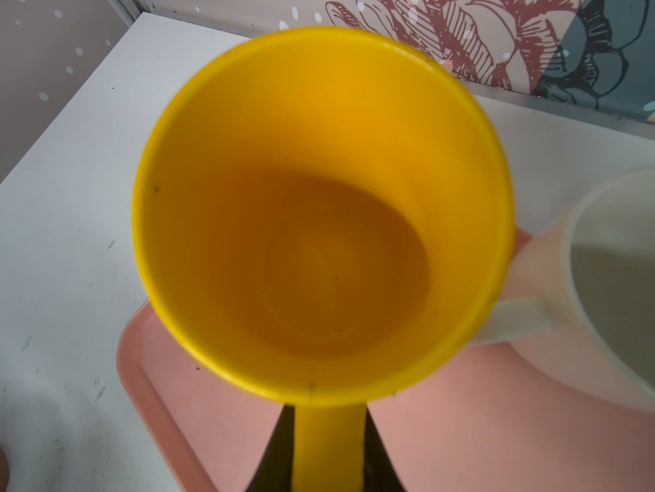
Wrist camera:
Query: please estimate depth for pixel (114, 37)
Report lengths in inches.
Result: Its depth is about 16.6 in.
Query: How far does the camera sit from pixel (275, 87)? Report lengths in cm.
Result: 7.7 cm from the camera.
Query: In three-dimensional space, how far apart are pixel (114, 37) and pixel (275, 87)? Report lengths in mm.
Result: ~538 mm
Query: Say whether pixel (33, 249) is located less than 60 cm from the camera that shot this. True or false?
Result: true
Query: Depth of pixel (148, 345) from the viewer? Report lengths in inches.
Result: It's roughly 8.9 in from the lens.
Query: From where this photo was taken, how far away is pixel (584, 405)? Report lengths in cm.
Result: Estimated at 16.6 cm.
